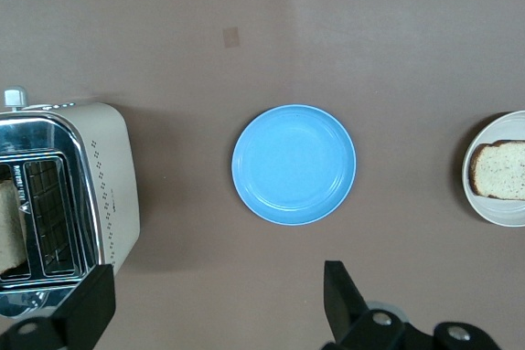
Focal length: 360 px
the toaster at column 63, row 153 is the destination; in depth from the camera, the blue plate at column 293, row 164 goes closer
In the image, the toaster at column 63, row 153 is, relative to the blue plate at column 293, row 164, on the left.
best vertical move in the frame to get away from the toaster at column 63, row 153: down
